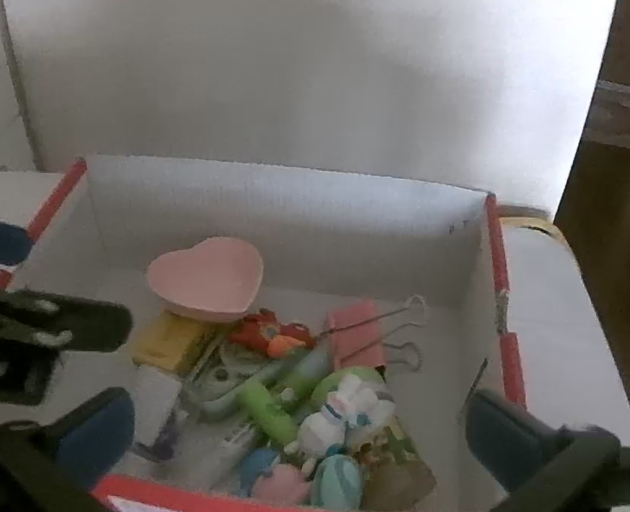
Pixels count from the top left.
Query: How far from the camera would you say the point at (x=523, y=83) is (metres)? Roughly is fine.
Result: It's 1.03 metres away.
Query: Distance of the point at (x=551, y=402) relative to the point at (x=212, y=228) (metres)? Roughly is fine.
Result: I get 0.26 metres.
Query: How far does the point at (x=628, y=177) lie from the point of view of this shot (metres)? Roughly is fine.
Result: 1.91 metres or so.
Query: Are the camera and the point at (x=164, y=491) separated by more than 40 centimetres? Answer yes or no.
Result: no
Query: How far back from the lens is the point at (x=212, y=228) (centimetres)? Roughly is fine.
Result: It's 37 centimetres away.
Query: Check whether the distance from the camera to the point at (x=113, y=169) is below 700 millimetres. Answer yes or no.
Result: yes
